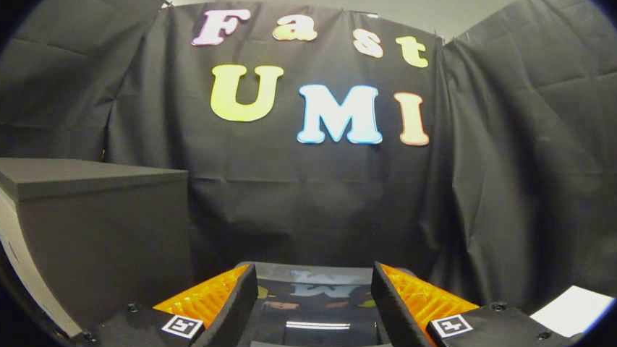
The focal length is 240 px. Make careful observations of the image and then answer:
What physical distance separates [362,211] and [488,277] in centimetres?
62.0

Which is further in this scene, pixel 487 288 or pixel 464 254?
pixel 464 254

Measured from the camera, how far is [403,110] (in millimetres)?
996

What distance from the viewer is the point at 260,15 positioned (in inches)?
38.89

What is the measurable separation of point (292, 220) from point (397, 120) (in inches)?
26.42

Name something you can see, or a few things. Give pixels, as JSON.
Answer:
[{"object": "tall dark grey boxy cabinet", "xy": [96, 230]}]

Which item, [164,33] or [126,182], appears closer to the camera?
[126,182]

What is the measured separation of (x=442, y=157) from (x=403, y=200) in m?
0.308

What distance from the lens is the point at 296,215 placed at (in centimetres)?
88.7

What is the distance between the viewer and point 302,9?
1027 mm

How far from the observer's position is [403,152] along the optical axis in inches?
38.80

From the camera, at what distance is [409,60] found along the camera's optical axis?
1.066 meters

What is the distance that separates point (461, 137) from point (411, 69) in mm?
486

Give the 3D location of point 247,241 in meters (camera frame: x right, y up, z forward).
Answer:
(-0.240, -0.306, 0.874)

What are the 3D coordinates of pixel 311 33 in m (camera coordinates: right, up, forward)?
(0.006, 0.815, 1.006)

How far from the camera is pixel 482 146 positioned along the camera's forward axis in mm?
842

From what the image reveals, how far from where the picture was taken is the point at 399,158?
981 mm

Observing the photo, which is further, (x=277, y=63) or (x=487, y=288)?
(x=277, y=63)
